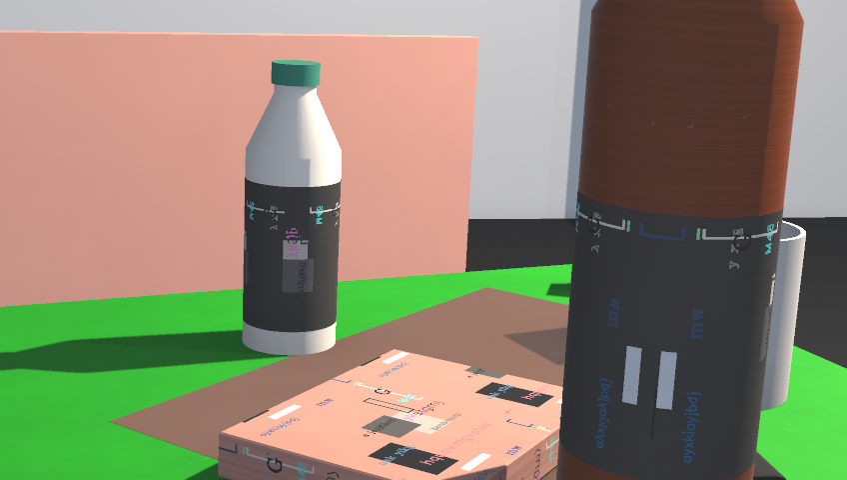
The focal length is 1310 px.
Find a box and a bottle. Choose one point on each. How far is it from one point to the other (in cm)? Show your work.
Box: at (403, 427), depth ≈ 64.8 cm
Bottle: at (292, 219), depth ≈ 80.2 cm
Offset across the image ≈ 12.6 cm
Depth offset = 80.2 − 64.8 = 15.4 cm
Straight-line distance = √(offset across the image² + depth offset²) = √(12.6² + 15.4²) = 19.9 cm
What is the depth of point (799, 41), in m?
0.537
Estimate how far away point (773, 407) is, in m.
0.771
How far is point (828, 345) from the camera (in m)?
3.281
